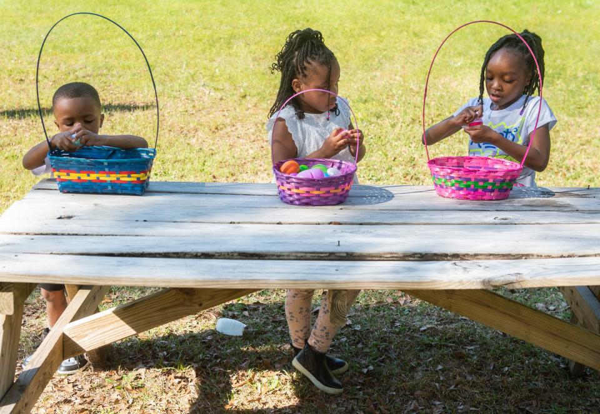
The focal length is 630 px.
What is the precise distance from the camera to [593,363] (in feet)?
7.29

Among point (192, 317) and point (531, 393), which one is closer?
point (531, 393)

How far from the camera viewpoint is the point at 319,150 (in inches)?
105

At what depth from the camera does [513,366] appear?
10.1ft

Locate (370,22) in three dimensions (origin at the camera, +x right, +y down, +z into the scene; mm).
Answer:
(1338, -3521, 11984)

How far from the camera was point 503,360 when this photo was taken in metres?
3.12

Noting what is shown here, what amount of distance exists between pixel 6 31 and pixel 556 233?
11428mm

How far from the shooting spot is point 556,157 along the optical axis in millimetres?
6238

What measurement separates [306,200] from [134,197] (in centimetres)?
69

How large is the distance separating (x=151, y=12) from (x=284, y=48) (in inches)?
414

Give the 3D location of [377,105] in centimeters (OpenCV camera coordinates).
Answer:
(93, -121, 751)

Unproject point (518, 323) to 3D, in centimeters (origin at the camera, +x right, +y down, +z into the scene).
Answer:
(71, 38, 204)

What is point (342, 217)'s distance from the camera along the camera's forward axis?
224 cm

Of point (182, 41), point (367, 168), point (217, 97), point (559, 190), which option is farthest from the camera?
point (182, 41)

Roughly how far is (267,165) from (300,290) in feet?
11.4

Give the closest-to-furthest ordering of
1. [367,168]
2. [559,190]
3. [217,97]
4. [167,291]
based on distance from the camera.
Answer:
[167,291] → [559,190] → [367,168] → [217,97]

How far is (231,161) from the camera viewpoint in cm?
608

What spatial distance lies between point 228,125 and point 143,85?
81.9 inches

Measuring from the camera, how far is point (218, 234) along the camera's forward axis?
204 centimetres

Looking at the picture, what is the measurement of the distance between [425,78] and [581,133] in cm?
226

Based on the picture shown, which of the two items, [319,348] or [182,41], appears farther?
[182,41]

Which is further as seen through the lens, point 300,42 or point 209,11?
point 209,11

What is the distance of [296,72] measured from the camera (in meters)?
2.83
